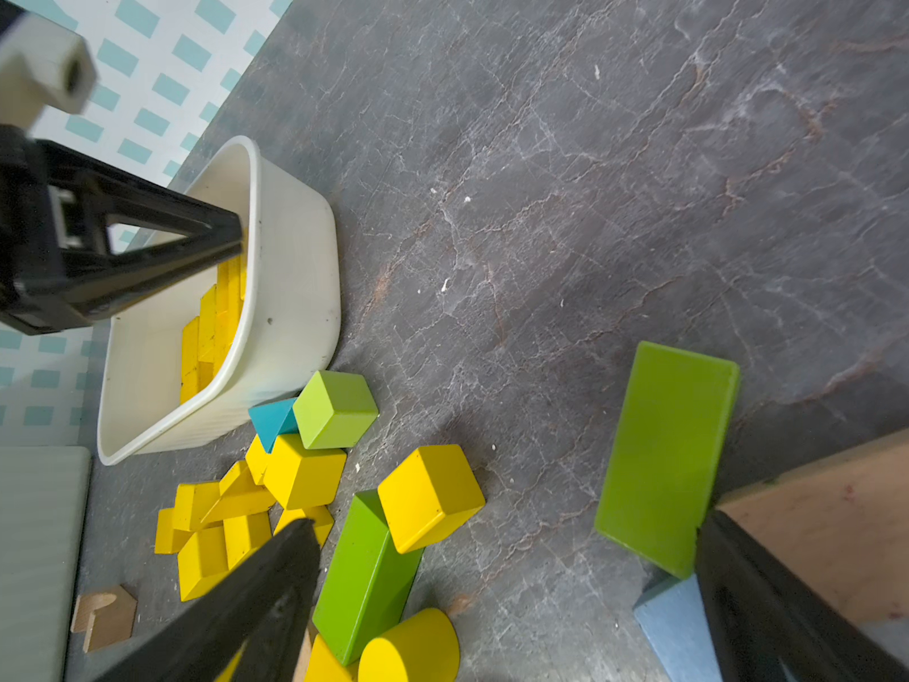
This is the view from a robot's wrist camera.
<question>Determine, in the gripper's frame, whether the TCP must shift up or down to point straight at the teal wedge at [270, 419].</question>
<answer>down</answer>
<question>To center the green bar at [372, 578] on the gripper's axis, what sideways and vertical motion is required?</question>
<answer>left: 0.057 m, down: 0.077 m</answer>
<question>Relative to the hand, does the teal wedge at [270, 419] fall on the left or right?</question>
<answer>left</answer>
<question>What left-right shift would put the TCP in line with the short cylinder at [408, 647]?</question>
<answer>left: 0.039 m</answer>
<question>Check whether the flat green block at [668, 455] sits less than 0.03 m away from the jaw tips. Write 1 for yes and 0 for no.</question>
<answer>0</answer>
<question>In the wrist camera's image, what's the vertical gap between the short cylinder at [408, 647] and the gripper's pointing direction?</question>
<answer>down: 0.089 m</answer>
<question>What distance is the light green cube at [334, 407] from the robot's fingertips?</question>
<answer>0.140 m</answer>
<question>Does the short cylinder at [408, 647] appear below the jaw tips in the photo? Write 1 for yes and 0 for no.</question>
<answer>1</answer>
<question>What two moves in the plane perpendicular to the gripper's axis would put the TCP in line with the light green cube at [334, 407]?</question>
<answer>left: 0.090 m, down: 0.036 m</answer>
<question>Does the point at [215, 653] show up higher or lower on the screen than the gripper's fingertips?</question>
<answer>lower</answer>
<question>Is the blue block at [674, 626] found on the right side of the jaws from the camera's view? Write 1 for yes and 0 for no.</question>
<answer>1</answer>
